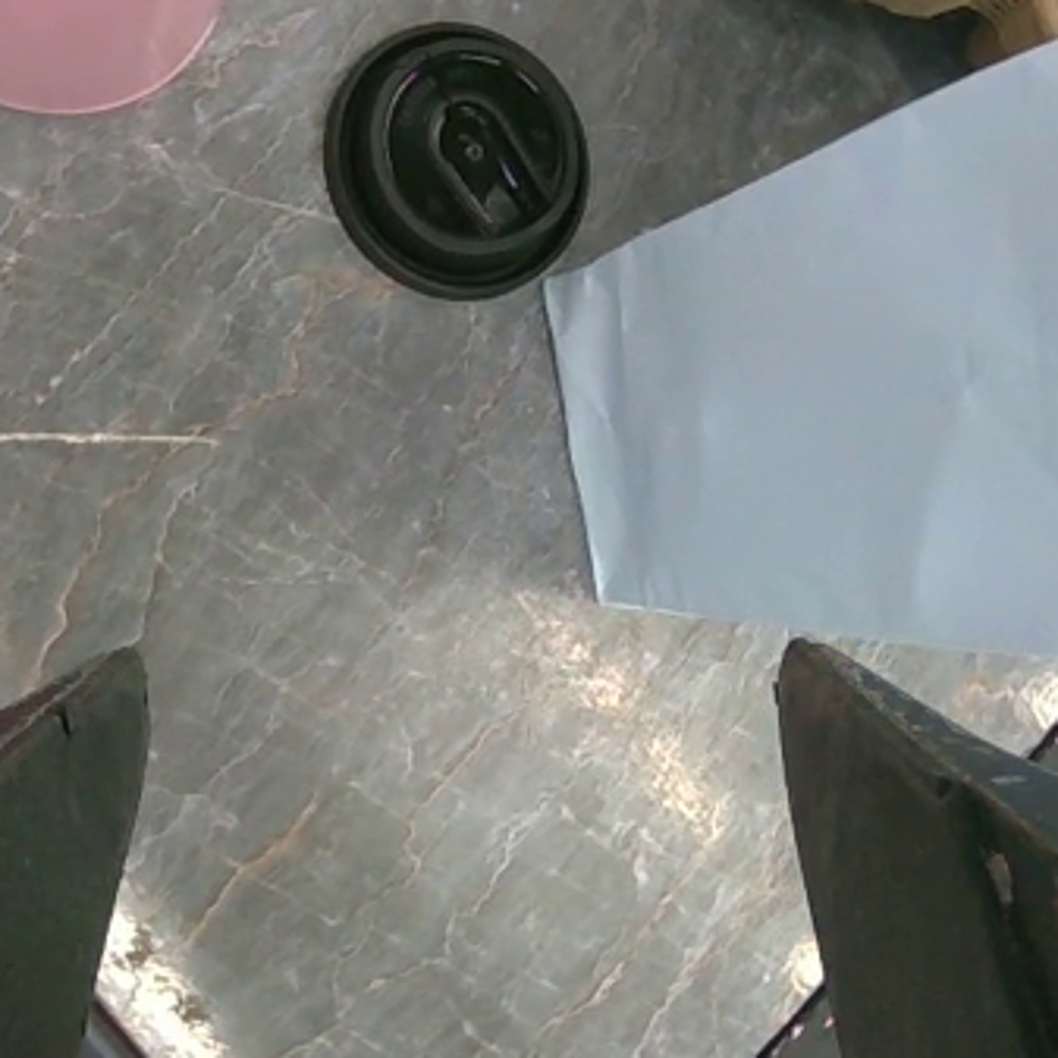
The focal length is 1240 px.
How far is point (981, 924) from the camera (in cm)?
8.9
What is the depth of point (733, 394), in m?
0.310
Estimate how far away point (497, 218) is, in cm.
39.4
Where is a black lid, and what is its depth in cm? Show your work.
Pixel: (450, 142)
Opposite edges: (359, 64), (554, 259)
Span in the image = √((554 − 359)² + (259 − 64)²) = 276 px
Real span ≈ 8.8 cm
Depth = focal length × real span ÷ span in the image = 1240 × 8.8 ÷ 276 = 39.5 cm
